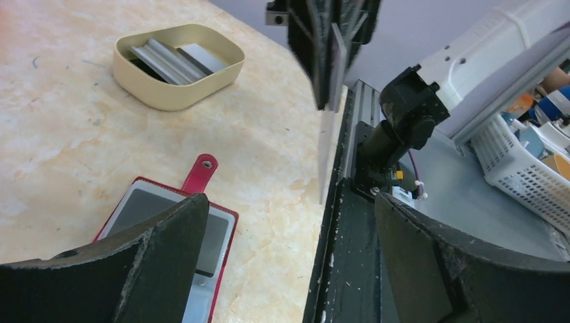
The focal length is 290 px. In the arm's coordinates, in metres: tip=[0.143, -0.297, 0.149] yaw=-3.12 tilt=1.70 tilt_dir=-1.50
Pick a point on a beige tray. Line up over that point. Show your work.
Beige tray: at (167, 97)
Where the gripper would land: (220, 302)
Gap right in the image ≈ -0.107 m
Gap up in the image ≈ 0.196 m
Image right, in the arm's axes = (cos(yaw), sin(yaw)) = (cos(-3.12), sin(-3.12)) = (-1.000, -0.022)
Image up, in the arm's axes = (-sin(yaw), cos(yaw)) = (0.022, -1.000)
Move = gap right × image right + gap up × image up = -0.107 × (-1.000, -0.022) + 0.196 × (0.022, -1.000) = (0.111, -0.194) m
Goal = tip + move = (0.143, -0.297) + (0.111, -0.194) = (0.254, -0.491) m
Distance to move = √(0.111² + (-0.194)²) = 0.224 m
Lined up before moving (within 0.02 m)? 0.224 ≥ 0.02, so no
